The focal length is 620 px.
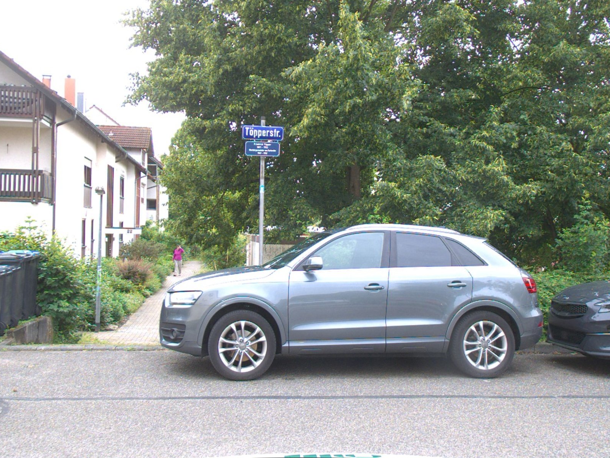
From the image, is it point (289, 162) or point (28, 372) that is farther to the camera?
point (289, 162)

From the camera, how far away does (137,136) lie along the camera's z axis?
152 ft

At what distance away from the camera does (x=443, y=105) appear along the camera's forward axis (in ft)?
38.3

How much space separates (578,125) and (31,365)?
386 inches

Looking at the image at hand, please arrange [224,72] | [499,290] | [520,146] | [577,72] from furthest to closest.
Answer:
[577,72]
[520,146]
[224,72]
[499,290]

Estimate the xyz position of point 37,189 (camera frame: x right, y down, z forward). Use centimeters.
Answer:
(-996, -140, 2283)

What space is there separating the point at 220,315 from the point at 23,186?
1892cm

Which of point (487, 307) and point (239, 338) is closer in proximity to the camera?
point (239, 338)

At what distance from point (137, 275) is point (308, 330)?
18182 mm

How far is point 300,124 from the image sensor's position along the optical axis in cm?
1024

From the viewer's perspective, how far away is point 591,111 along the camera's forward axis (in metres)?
11.7

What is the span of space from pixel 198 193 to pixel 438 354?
902cm

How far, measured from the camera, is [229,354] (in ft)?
20.7

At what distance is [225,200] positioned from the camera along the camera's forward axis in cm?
1510

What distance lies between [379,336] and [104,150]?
27.9 m

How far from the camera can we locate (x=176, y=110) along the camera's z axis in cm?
1191

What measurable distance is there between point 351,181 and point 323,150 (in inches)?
47.1

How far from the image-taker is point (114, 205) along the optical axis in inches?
1340

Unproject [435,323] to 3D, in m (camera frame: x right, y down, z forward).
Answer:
(1.36, 0.94, 6.44)

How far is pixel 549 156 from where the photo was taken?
11.6 meters

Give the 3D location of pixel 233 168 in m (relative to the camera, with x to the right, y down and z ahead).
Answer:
(-1.58, -1.27, 13.68)

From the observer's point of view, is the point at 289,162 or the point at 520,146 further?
the point at 289,162

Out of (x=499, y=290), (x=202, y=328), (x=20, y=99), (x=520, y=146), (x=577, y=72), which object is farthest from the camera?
(x=20, y=99)
